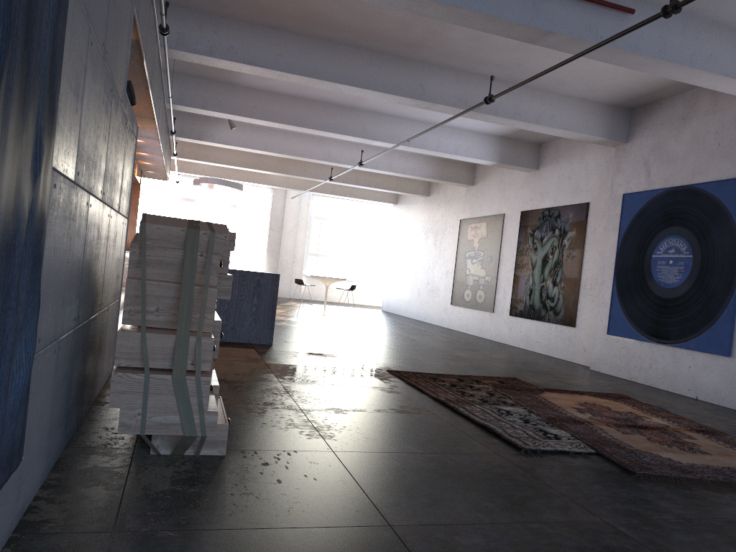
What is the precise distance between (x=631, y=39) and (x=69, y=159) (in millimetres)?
5330

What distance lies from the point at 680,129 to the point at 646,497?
21.1 feet

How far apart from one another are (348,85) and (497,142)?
4.62 meters

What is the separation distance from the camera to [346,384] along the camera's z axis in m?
6.16

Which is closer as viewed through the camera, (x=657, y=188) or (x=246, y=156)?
(x=657, y=188)

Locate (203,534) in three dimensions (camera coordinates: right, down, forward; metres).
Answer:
(-0.74, 0.94, 2.46)

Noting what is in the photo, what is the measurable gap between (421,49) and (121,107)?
4706 millimetres

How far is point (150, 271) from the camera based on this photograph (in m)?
3.41

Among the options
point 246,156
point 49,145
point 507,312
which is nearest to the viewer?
point 49,145

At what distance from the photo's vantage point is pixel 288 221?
22.1 metres

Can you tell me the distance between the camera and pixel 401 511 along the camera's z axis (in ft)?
9.62

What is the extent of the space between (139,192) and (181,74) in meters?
3.67

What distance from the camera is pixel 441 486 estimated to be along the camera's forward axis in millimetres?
3349

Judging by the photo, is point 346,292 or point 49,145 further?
point 346,292

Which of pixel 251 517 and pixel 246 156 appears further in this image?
pixel 246 156

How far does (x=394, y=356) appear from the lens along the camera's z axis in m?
8.82

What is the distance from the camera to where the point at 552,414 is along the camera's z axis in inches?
218

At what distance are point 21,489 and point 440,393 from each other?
4.13m

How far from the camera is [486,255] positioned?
14.1m

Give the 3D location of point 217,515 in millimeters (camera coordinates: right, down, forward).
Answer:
(-740, 941, 2652)

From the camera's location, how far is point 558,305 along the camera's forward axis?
443 inches

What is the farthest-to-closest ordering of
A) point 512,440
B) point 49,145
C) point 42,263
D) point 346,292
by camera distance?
point 346,292, point 512,440, point 42,263, point 49,145

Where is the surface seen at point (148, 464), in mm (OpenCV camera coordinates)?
(-1238, 878, 3197)
